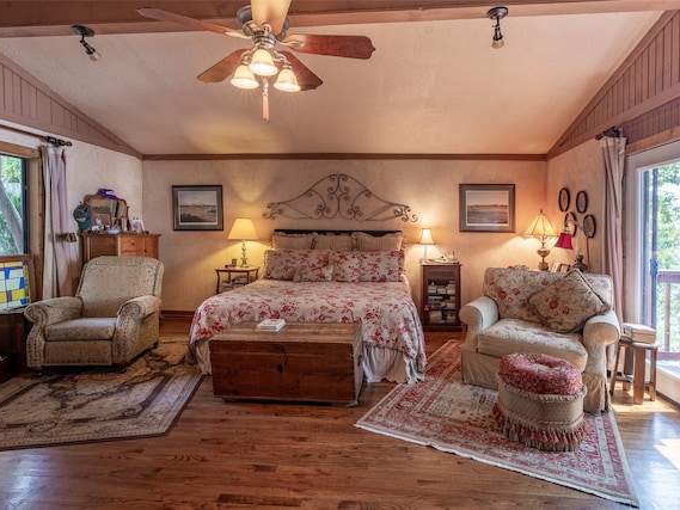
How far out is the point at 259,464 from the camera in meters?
2.17

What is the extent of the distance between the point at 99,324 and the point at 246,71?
2730mm

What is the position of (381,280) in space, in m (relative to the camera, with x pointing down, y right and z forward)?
(0.30, 0.50, 4.63)

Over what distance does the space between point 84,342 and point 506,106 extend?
4.85 metres

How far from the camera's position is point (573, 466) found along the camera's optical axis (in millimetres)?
2137

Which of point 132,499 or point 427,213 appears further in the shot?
point 427,213

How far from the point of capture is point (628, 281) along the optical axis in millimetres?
3456

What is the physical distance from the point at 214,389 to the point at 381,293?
1.78 m

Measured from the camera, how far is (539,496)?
191cm

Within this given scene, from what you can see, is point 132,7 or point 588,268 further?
point 588,268

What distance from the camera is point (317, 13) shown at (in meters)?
2.44

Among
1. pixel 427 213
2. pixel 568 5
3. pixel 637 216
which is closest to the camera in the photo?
pixel 568 5

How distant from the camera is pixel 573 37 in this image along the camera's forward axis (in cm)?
320

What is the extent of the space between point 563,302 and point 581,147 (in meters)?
2.14

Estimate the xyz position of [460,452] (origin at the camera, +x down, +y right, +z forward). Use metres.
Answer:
(1.16, 0.71, 2.27)

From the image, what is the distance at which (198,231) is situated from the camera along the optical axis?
5.73 m

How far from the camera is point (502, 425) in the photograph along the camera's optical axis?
248 cm

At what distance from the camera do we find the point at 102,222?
4.74m

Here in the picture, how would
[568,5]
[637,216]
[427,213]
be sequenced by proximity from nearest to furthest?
[568,5] → [637,216] → [427,213]

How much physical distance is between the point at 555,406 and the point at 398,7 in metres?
2.58

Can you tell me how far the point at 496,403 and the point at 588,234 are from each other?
2357mm

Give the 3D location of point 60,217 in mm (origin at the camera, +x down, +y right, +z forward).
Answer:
(-403, -3043, 4152)
